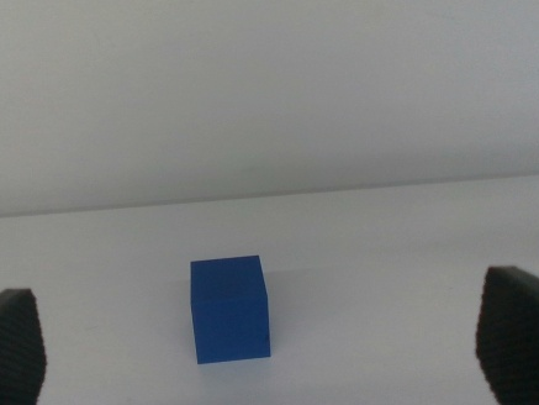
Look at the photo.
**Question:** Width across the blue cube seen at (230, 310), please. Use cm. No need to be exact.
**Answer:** The blue cube seen at (230, 310): about 5 cm.

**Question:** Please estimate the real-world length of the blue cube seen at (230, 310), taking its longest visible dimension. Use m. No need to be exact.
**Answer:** Maybe 0.07 m.

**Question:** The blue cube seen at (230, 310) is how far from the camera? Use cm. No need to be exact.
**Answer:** Approximately 35 cm.

